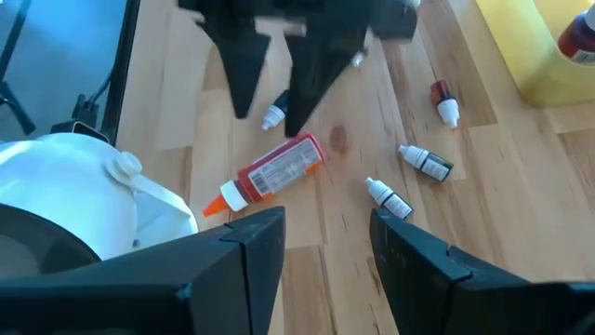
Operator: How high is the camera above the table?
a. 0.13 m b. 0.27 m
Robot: b
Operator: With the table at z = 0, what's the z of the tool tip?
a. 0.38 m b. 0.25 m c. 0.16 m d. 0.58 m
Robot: c
